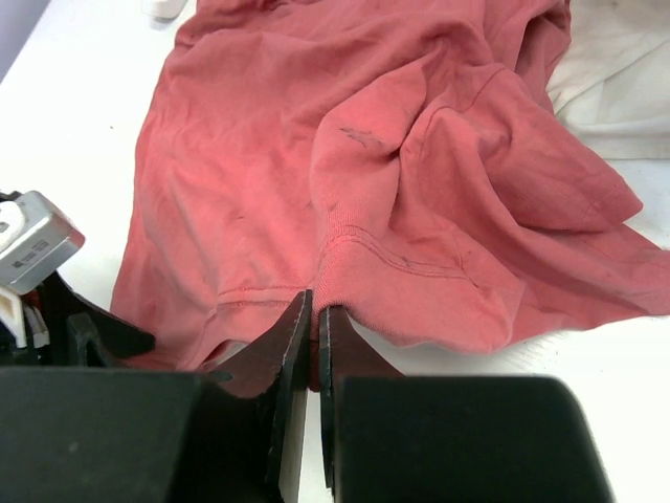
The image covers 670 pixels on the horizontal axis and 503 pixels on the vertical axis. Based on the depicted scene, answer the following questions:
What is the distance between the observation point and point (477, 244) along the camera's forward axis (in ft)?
0.77

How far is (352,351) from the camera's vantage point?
3.65 inches

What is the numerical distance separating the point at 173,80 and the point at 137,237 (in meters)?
0.16

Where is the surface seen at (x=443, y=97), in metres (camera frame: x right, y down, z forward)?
(0.069, -0.102, 0.260)

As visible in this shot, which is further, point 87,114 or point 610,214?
point 87,114

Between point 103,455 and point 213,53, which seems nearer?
point 103,455

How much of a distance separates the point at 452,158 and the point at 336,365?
184 millimetres

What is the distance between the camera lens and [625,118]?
10.52 inches

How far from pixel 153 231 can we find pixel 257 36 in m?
0.20

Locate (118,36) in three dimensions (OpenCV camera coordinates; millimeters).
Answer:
(-265, -271, 496)

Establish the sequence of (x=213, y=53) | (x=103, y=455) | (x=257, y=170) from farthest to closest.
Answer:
(x=213, y=53) > (x=257, y=170) > (x=103, y=455)

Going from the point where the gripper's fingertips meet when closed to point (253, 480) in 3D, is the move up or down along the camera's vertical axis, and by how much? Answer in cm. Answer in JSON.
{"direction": "down", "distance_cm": 2.0}

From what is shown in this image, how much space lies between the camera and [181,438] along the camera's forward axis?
1.54 inches

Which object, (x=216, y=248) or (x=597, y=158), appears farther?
(x=216, y=248)

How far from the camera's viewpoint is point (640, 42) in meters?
0.28

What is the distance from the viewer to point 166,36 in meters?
0.46

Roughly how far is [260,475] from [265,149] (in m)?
0.30

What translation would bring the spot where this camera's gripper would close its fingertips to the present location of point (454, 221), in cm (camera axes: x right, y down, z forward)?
(7.7, -3.8, 9.4)

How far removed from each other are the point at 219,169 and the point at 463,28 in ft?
0.70

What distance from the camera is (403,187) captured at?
238 millimetres

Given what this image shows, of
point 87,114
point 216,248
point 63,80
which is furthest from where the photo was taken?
point 63,80

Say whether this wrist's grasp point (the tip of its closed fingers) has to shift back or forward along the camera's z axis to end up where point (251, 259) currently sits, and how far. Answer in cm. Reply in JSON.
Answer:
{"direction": "forward", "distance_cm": 11.8}

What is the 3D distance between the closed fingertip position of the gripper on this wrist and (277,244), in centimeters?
12.7

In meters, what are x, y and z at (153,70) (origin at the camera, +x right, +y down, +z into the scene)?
(-0.205, -0.210, 0.457)

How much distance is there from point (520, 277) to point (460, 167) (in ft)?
0.25

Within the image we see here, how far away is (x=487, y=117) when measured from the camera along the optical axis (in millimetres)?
253

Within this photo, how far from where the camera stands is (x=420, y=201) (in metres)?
0.24
